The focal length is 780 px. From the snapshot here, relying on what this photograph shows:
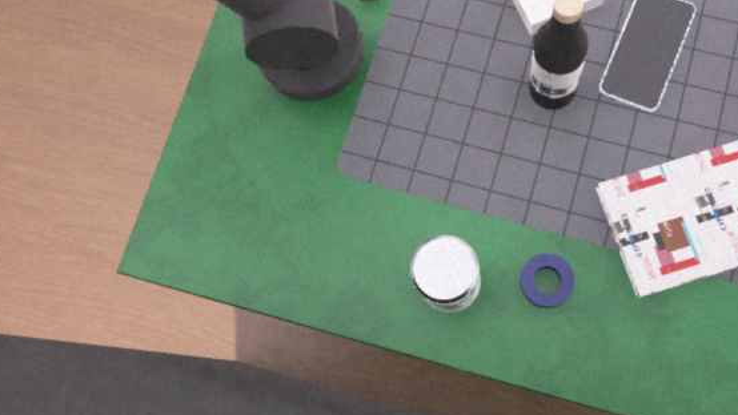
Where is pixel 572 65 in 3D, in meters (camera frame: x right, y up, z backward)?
(0.225, 0.157, -0.843)

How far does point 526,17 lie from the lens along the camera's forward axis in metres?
0.98

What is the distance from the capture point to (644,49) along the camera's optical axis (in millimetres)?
965

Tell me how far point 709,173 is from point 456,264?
0.33 m

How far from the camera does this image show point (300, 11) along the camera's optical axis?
2.805 ft

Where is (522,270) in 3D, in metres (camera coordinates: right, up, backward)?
(0.183, -0.075, -0.918)

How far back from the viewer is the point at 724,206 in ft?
2.93

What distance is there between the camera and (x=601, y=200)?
3.078 feet

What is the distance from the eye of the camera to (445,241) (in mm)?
848

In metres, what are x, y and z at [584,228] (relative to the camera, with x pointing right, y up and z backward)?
(0.262, -0.025, -0.935)

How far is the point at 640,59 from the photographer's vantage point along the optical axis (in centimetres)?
96.3

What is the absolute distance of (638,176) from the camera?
0.92 metres

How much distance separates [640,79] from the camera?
3.140 feet
